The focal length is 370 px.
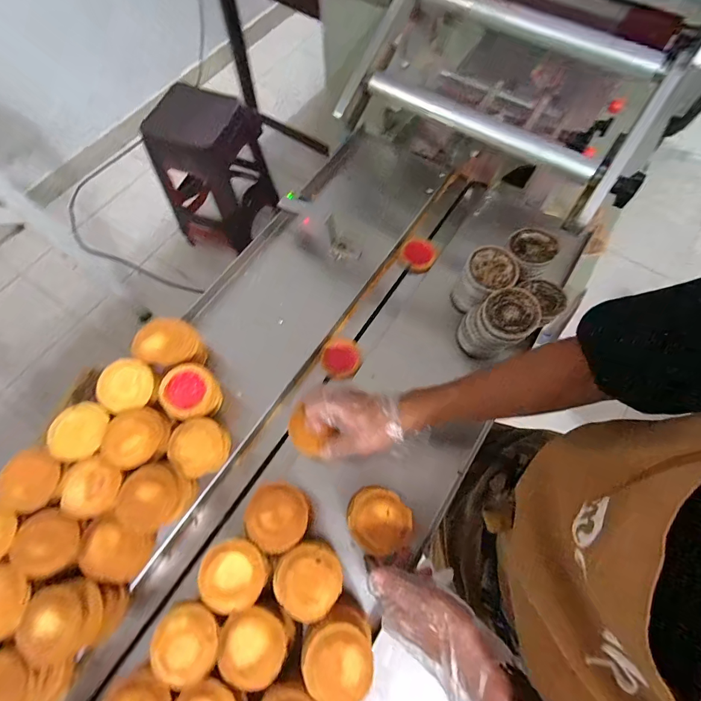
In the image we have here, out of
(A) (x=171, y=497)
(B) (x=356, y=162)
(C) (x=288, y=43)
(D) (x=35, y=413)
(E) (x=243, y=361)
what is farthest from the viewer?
(C) (x=288, y=43)

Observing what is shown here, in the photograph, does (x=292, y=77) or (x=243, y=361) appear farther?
(x=292, y=77)

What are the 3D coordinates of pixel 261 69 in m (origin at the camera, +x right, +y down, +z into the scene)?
(-0.423, -1.340, 1.772)

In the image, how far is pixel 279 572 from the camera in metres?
0.415

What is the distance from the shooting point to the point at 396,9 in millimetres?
636

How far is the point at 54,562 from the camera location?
1.386ft

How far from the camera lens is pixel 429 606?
359 mm

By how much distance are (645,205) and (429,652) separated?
2.013 m

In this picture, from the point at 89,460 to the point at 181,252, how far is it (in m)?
1.319

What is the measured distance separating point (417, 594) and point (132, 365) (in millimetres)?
450

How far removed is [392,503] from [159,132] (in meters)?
1.387

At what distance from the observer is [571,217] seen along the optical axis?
554mm

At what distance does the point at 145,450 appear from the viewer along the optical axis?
0.474m

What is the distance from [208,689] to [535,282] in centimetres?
65.4

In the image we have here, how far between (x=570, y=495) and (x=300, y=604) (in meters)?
0.293

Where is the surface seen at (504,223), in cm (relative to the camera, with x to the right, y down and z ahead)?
(33.2, -27.3, 80.0)

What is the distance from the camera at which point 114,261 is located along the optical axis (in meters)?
1.573

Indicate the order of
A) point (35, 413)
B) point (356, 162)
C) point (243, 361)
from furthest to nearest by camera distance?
point (35, 413)
point (356, 162)
point (243, 361)

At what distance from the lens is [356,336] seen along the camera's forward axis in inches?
25.13

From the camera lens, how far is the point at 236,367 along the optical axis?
65.8cm

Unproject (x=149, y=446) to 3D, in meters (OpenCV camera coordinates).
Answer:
(-0.256, 0.123, 0.476)

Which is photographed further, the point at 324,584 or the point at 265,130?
the point at 265,130

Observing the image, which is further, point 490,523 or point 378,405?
point 378,405
